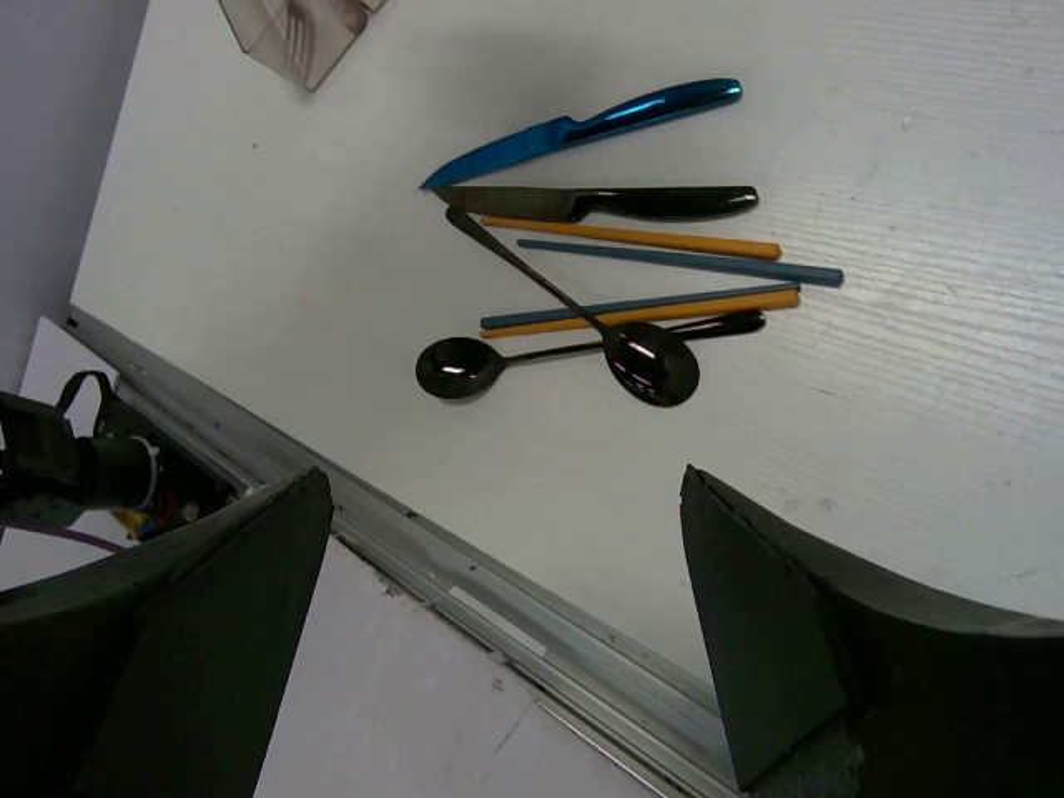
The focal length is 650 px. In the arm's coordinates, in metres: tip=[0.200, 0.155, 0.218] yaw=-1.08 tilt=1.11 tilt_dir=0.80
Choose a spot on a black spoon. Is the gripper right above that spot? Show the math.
Black spoon: at (655, 366)
Spot straight below the gripper: (734, 492)
Offset right in the image ≈ -0.036 m
Offset up in the image ≈ 0.066 m
Image right, in the arm's axes = (cos(yaw), sin(yaw)) = (cos(-1.08), sin(-1.08)) = (0.471, -0.882)
Image up, in the arm's axes = (-sin(yaw), cos(yaw)) = (0.882, 0.471)
Move = offset right × image right + offset up × image up = -0.036 × (0.471, -0.882) + 0.066 × (0.882, 0.471) = (0.041, 0.063) m
New position = tip + move = (0.200, 0.155) + (0.041, 0.063) = (0.241, 0.218) m
Distance to move = √(0.041² + 0.063²) = 0.075 m
Lined up (within 0.02 m)? 0.075 ≥ 0.02, so no
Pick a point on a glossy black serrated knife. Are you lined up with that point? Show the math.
Glossy black serrated knife: at (692, 203)
Spot straight below the gripper: (734, 492)
Offset right in the image ≈ -0.014 m
Offset up in the image ≈ 0.152 m
Image right, in the arm's axes = (cos(yaw), sin(yaw)) = (cos(-1.08), sin(-1.08)) = (0.471, -0.882)
Image up, in the arm's axes = (-sin(yaw), cos(yaw)) = (0.882, 0.471)
Move = offset right × image right + offset up × image up = -0.014 × (0.471, -0.882) + 0.152 × (0.882, 0.471) = (0.127, 0.084) m
New position = tip + move = (0.200, 0.155) + (0.127, 0.084) = (0.327, 0.239) m
Distance to move = √(0.127² + 0.084²) = 0.152 m
Lined up (within 0.02 m)? 0.152 ≥ 0.02, so no
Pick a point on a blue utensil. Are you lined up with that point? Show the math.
Blue utensil: at (770, 270)
Spot straight below the gripper: (734, 492)
Offset right in the image ≈ 0.024 m
Offset up in the image ≈ 0.109 m
Image right, in the arm's axes = (cos(yaw), sin(yaw)) = (cos(-1.08), sin(-1.08)) = (0.471, -0.882)
Image up, in the arm's axes = (-sin(yaw), cos(yaw)) = (0.882, 0.471)
Move = offset right × image right + offset up × image up = 0.024 × (0.471, -0.882) + 0.109 × (0.882, 0.471) = (0.107, 0.030) m
New position = tip + move = (0.200, 0.155) + (0.107, 0.030) = (0.307, 0.185) m
Distance to move = √(0.107² + 0.030²) = 0.111 m
Lined up (within 0.02 m)? 0.111 ≥ 0.02, so no
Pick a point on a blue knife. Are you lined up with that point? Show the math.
Blue knife: at (704, 95)
Spot straight below the gripper: (734, 492)
Offset right in the image ≈ -0.005 m
Offset up in the image ≈ 0.210 m
Image right, in the arm's axes = (cos(yaw), sin(yaw)) = (cos(-1.08), sin(-1.08)) = (0.471, -0.882)
Image up, in the arm's axes = (-sin(yaw), cos(yaw)) = (0.882, 0.471)
Move = offset right × image right + offset up × image up = -0.005 × (0.471, -0.882) + 0.210 × (0.882, 0.471) = (0.183, 0.103) m
New position = tip + move = (0.200, 0.155) + (0.183, 0.103) = (0.383, 0.258) m
Distance to move = √(0.183² + 0.103²) = 0.210 m
Lined up (within 0.02 m)? 0.210 ≥ 0.02, so no
